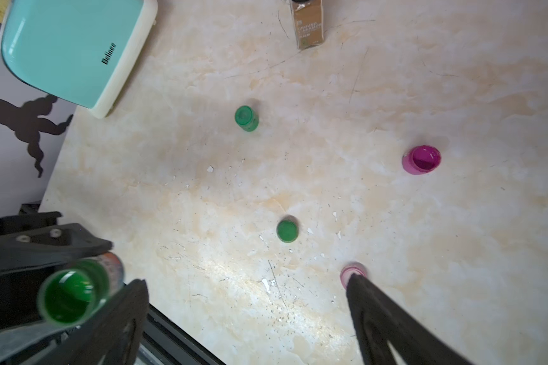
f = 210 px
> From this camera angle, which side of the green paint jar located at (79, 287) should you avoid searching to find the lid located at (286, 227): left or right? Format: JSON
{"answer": "left"}
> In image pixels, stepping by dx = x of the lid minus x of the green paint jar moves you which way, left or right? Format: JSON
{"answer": "right"}
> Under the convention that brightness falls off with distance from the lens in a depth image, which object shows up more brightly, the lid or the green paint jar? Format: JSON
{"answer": "the green paint jar"}
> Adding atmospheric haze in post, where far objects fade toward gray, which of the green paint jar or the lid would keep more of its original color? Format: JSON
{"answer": "the green paint jar"}
